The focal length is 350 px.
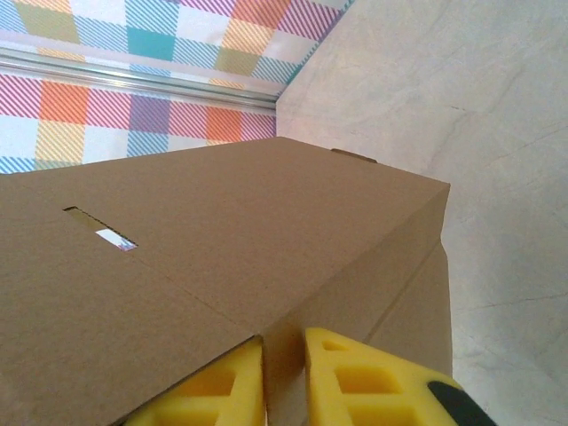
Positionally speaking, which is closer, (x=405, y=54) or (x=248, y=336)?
(x=248, y=336)

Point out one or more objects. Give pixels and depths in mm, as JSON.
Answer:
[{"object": "cardboard wall", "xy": [286, 373], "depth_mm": 86}]

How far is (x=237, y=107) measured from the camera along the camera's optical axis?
2.932 feet

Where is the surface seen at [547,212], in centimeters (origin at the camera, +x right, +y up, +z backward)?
(20.5, 0.1, -26.4)

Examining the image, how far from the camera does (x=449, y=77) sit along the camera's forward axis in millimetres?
360

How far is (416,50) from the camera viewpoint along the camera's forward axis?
0.407m

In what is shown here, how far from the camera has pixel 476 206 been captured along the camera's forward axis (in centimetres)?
32.3

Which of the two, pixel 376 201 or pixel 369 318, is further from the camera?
pixel 376 201

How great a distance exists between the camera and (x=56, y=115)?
0.737m

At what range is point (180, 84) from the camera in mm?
824

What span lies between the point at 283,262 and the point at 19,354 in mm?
65

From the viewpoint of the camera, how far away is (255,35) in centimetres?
66.9

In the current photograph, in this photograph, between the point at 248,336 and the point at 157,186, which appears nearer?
the point at 248,336

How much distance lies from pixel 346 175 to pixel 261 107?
76.3 centimetres

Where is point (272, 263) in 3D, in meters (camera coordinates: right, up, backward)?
(-0.002, -0.014, -0.103)

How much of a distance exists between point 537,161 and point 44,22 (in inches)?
31.21

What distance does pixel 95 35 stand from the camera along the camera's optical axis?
667 mm

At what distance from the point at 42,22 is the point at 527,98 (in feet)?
2.533
